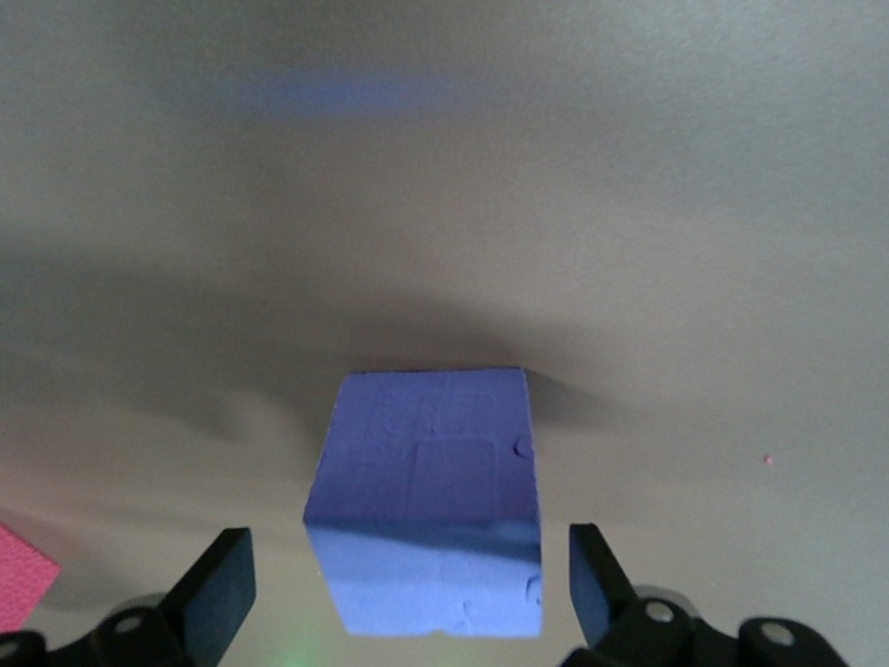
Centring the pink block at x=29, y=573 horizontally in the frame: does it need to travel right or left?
right
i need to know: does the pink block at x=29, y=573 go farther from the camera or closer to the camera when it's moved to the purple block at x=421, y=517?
closer
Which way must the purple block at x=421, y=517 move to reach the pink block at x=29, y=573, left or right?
left
